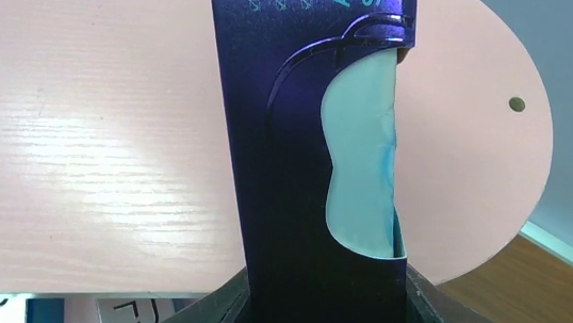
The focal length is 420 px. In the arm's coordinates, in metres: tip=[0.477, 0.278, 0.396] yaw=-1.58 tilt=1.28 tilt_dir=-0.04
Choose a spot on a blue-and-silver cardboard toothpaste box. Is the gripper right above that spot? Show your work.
Blue-and-silver cardboard toothpaste box: pixel (298, 14)
Where the gripper would land: (330, 262)
Gap right in the image: about -0.014 m
Gap up in the image: about 0.030 m
Image right, in the arm's axes = (cos(yaw), sin(yaw)) = (cos(-1.58), sin(-1.58)) = (-0.009, -1.000)
Image up, in the arm's axes = (-sin(yaw), cos(yaw)) = (1.000, -0.009)
Move = gap right * image right + gap up * image up = -0.014 * (-0.009, -1.000) + 0.030 * (1.000, -0.009) = (0.030, 0.014) m
Goal = tip + move = (0.477, 0.278) + (0.030, 0.014) = (0.507, 0.292) m
Length of the move = sqrt(0.030^2 + 0.014^2) = 0.033 m
Lined up (within 0.02 m)? 0.033 >= 0.02, so no
